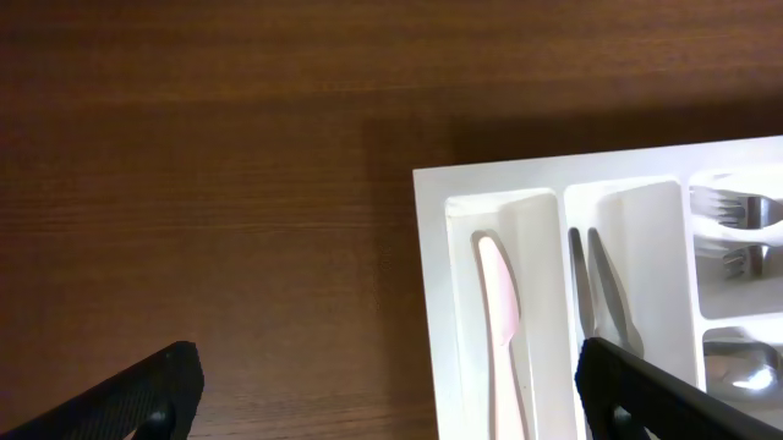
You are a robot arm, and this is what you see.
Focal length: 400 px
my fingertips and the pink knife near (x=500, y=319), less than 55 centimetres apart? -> yes
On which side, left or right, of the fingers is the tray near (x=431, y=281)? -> right
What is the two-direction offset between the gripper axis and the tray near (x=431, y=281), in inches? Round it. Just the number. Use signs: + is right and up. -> (1, -3)
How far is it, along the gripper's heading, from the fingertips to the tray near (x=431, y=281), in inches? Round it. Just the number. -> 6
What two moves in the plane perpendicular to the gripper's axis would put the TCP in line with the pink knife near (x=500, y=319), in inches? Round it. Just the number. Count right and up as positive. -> (3, -5)
